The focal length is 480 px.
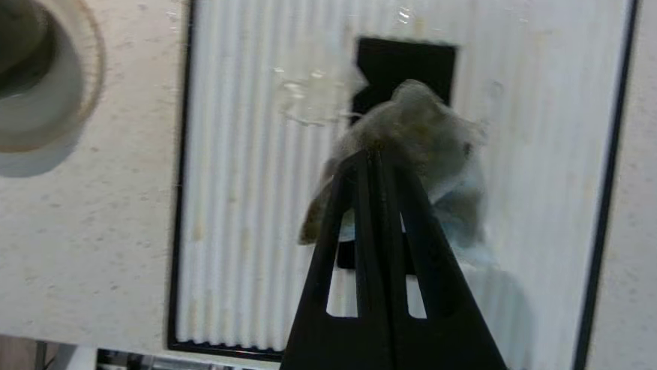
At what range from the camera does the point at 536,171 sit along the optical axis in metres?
0.268

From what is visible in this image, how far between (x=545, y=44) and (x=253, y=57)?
0.160m

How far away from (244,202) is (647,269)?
0.253 metres

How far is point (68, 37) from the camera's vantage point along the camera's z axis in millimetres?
298

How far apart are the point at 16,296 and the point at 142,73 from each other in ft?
0.547

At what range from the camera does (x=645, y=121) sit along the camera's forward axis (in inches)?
11.48

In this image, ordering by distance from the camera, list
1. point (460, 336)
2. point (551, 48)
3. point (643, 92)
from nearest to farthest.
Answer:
point (460, 336) → point (551, 48) → point (643, 92)

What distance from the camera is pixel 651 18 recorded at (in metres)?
0.287

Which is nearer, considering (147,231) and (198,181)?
(198,181)

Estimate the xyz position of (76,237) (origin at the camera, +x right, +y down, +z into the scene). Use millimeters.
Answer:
(-160, 34, 309)

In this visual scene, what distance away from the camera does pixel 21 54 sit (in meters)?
0.260

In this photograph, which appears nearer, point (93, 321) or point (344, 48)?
point (344, 48)

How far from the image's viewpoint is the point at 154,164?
30.2cm

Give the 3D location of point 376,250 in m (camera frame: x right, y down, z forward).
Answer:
(0.010, 0.013, 0.096)

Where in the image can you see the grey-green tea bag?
(421,136)

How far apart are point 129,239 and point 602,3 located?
30.8 centimetres

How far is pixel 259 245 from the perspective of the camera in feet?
0.909

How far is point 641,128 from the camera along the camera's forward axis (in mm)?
292
